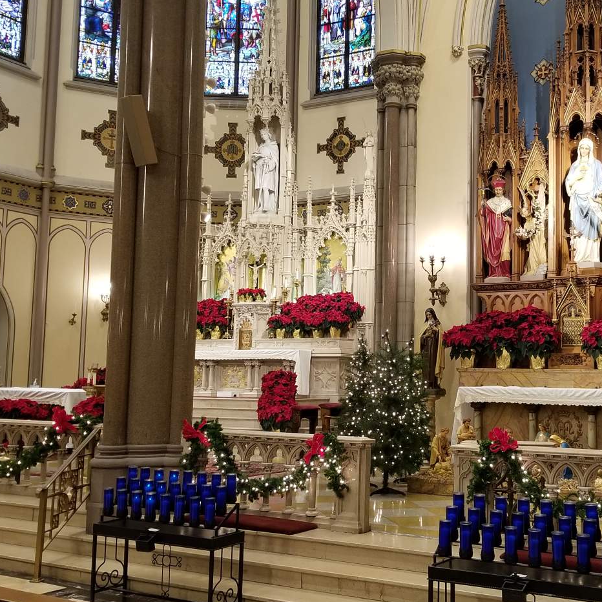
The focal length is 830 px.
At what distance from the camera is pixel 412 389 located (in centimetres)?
1053

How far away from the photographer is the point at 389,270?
14364 millimetres

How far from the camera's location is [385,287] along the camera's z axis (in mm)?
14350

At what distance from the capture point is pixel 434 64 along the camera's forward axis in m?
14.7

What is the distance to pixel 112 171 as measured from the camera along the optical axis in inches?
787

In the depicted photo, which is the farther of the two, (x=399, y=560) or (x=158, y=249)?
(x=158, y=249)

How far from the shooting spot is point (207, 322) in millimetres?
15421

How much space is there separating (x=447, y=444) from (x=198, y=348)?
19.6ft

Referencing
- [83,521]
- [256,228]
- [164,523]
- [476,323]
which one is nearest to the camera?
[164,523]

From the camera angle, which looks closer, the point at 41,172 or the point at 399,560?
the point at 399,560

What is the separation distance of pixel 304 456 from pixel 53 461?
4.73m

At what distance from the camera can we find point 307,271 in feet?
50.5

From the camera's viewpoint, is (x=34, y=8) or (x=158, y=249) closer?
(x=158, y=249)

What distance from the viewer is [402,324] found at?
14.3 metres

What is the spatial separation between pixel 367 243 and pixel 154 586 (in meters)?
9.12

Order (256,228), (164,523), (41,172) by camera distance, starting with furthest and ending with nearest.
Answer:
(41,172) > (256,228) > (164,523)

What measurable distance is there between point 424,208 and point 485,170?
1457 millimetres

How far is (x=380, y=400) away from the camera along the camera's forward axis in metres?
10.2

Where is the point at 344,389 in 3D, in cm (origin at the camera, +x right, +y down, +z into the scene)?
(69, 140, 1315)

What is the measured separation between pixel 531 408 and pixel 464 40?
6.69 metres

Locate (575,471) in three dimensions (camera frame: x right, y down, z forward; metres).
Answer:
(2.31, 1.43, 6.95)

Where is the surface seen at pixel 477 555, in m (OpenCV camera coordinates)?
(1.35, 1.94, 6.33)

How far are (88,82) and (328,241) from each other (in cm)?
827
